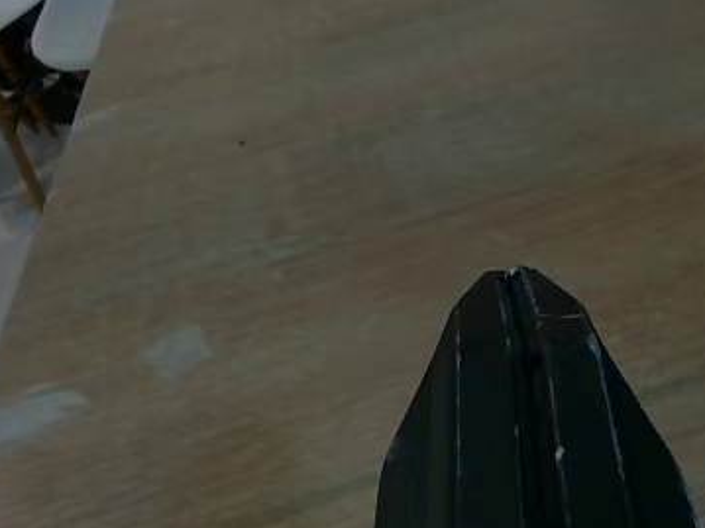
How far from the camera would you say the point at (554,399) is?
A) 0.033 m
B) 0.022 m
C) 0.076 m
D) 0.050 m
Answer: C) 0.076 m
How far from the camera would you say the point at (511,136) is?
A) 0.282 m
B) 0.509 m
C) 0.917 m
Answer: A) 0.282 m
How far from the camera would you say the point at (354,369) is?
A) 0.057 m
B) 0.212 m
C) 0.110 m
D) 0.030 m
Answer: B) 0.212 m
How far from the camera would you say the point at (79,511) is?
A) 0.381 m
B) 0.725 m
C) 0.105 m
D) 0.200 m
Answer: D) 0.200 m
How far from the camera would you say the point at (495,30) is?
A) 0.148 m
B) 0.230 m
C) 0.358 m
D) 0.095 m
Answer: C) 0.358 m
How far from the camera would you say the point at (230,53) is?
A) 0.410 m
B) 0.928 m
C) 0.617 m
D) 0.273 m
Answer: A) 0.410 m
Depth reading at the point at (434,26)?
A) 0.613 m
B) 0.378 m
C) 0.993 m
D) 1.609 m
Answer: B) 0.378 m
